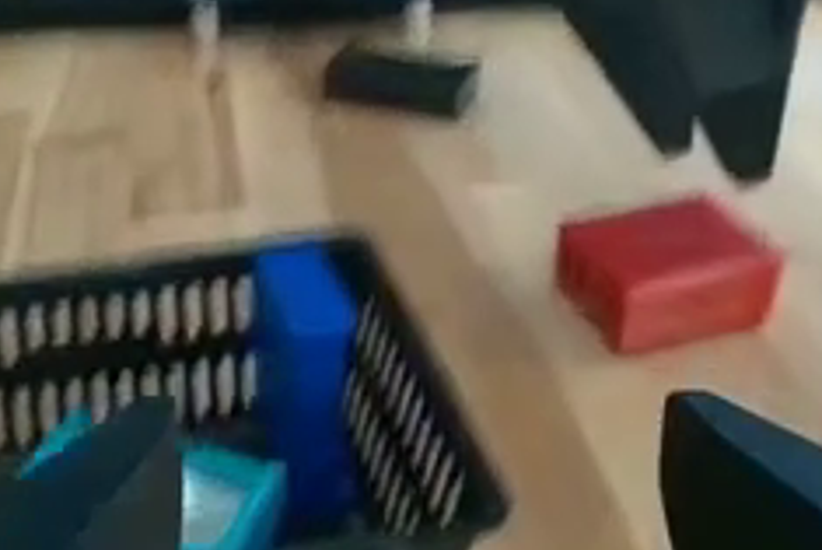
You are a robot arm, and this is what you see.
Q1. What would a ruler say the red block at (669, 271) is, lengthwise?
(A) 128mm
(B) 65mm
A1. (B) 65mm

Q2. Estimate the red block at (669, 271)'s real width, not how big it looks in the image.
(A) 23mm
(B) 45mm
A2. (B) 45mm

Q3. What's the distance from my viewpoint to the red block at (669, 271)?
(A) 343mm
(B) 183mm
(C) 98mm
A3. (A) 343mm

